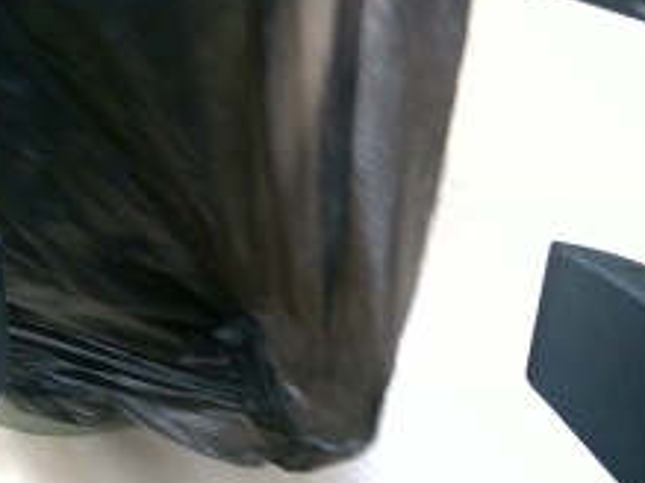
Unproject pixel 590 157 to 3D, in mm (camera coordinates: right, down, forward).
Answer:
(140, -45, 370)

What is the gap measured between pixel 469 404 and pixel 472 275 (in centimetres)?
6.7

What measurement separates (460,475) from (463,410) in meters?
0.026

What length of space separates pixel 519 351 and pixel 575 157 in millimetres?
139

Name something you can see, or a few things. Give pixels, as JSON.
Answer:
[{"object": "bag", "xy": [69, 119]}]

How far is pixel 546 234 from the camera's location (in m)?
0.327

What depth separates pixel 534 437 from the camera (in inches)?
9.94

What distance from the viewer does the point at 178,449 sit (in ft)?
0.773

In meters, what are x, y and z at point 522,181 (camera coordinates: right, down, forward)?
(0.100, -0.032, 0.353)

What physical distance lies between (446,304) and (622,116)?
0.185 m

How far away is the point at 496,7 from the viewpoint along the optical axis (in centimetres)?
48.8

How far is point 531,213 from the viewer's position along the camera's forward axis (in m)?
0.337

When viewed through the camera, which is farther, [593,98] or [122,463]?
[593,98]

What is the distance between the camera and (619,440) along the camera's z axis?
88mm

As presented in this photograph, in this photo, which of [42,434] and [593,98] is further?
[593,98]

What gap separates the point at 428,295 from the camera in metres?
0.297

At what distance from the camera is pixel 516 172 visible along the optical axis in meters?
0.358
